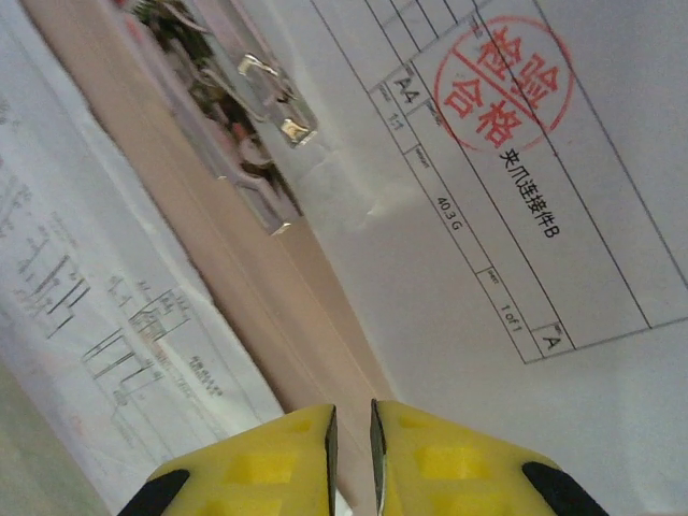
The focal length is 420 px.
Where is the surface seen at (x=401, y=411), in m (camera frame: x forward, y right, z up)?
(0.083, 0.011, -0.030)

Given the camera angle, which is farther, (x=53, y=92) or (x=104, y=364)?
(x=104, y=364)

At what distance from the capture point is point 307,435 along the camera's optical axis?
73 mm

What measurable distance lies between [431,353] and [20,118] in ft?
0.54

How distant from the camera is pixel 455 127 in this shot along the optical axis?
84 millimetres

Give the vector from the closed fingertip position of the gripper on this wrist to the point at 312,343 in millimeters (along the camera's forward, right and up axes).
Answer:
(33, -12, 11)

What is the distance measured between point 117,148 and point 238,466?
0.11 metres

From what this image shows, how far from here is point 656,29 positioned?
0.07m

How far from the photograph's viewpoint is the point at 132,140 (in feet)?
0.42

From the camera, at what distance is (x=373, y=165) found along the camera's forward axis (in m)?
0.10

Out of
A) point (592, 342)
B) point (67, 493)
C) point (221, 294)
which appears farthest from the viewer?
point (67, 493)

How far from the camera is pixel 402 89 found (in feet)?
0.28

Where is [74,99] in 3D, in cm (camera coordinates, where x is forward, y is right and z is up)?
(13.3, -8.7, 5.1)

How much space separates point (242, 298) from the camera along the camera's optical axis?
0.13 m

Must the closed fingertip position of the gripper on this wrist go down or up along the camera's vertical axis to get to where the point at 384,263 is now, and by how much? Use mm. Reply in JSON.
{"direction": "up", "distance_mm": 35}

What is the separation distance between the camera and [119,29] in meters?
0.11

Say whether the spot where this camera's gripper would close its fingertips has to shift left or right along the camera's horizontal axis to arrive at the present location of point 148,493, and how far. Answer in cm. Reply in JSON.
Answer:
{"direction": "left", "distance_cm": 2.9}

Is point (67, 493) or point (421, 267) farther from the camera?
point (67, 493)

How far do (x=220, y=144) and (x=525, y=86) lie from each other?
2.78 inches

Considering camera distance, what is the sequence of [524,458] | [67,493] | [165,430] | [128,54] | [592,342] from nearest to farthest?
[524,458] < [592,342] < [128,54] < [165,430] < [67,493]

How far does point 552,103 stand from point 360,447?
0.11m

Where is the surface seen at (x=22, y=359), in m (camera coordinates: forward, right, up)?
(0.239, -0.188, -0.058)

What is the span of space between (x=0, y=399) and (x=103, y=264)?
0.21m

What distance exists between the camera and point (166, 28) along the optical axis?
0.10m

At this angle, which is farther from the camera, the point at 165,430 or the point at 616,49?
the point at 165,430

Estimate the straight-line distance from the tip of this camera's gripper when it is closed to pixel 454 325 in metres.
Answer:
0.03
